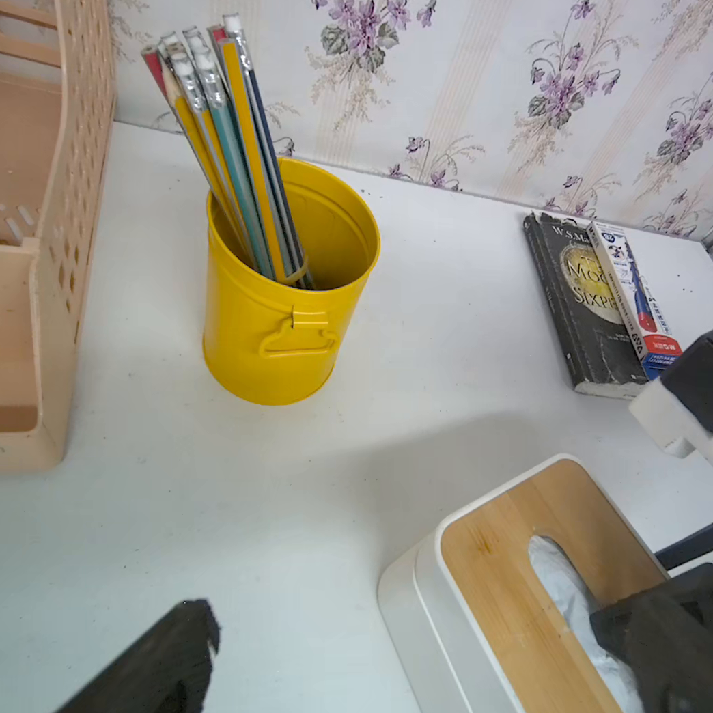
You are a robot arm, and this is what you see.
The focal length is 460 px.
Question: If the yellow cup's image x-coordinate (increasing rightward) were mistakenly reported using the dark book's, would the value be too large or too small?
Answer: too large

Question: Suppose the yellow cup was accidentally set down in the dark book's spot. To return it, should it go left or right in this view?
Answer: left

